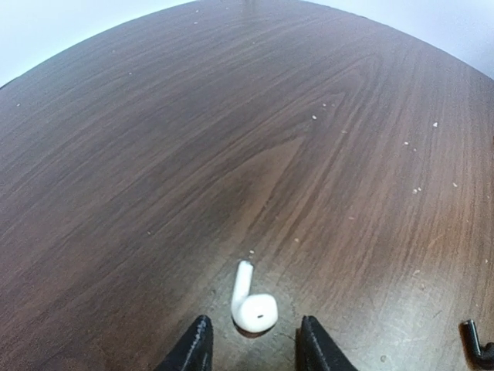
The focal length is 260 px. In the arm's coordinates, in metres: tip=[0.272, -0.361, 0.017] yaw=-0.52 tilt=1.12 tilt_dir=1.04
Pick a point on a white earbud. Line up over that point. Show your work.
White earbud: pixel (255, 312)
Where the gripper would land: (256, 328)
Gap right in the picture ~ -0.001 m
Gap up in the picture ~ 0.005 m
Picture right, in the arm's axes = (cos(yaw), sin(yaw)) = (cos(-0.52), sin(-0.52)) = (0.868, -0.497)
Picture up, in the arm's axes = (-sin(yaw), cos(yaw)) = (0.497, 0.868)
Move = gap right * picture right + gap up * picture up = -0.001 * (0.868, -0.497) + 0.005 * (0.497, 0.868) = (0.002, 0.005) m
Goal = tip + move = (0.272, -0.361) + (0.002, 0.005) = (0.274, -0.356) m
Distance to move = sqrt(0.002**2 + 0.005**2) = 0.005 m
Lined up to begin with (within 0.02 m)? 0.005 < 0.02, so yes
